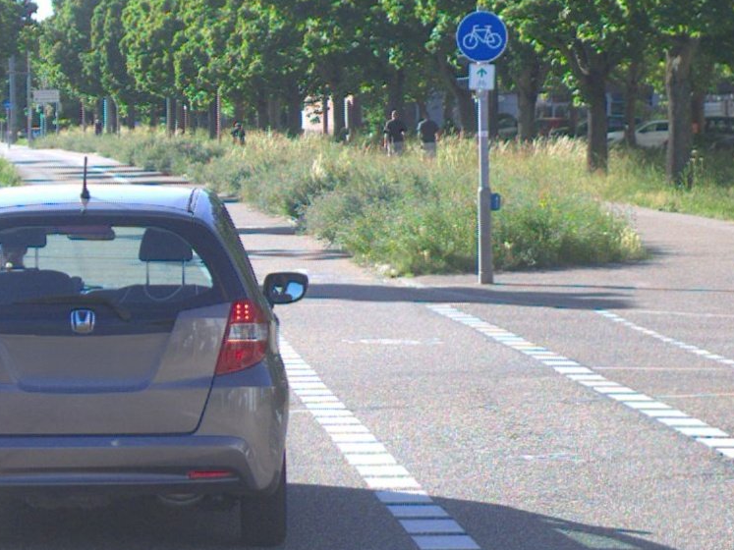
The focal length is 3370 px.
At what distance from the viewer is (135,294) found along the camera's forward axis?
42.8ft

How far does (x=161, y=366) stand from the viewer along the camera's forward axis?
1314 cm

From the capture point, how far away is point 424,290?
3933cm

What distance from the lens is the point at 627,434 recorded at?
799 inches

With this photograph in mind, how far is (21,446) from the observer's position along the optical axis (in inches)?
513

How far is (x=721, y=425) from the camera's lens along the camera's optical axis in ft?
68.6

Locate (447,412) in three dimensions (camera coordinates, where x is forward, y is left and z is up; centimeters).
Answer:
(2185, -52, -89)

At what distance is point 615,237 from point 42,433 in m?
29.7

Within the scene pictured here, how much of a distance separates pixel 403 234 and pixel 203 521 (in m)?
31.0

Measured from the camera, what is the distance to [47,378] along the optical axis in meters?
13.1

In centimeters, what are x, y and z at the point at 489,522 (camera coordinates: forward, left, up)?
(1539, -56, -112)

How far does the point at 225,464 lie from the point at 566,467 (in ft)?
17.6

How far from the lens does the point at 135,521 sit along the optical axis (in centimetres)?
1332

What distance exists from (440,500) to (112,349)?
376 cm

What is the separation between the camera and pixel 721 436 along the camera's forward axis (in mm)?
20159

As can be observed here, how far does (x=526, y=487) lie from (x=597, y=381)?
8011 millimetres

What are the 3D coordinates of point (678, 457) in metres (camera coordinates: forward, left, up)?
(18.81, -1.73, -1.00)

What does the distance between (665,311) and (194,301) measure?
21.2 m
